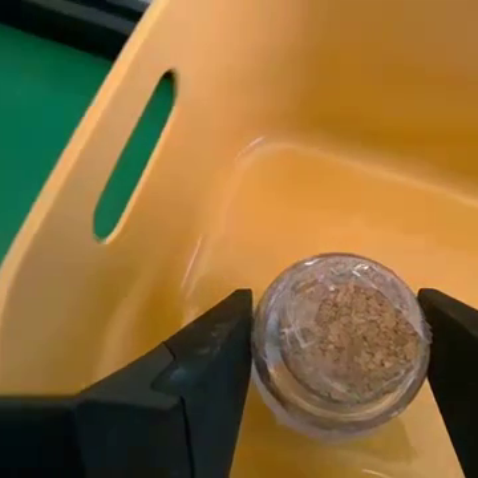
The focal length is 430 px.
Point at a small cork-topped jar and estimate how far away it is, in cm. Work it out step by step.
Position in the image: (340, 327)
Opposite edges: (341, 254), (341, 437)
Span in pixels = 437 - 254 = 183 px
Real span ≈ 3.9 cm
Depth = focal length * real span / span in pixels = 430 * 3.9 / 183 = 9.2 cm
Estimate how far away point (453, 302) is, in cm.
9.8
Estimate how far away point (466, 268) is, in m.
0.162
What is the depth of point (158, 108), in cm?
18.0
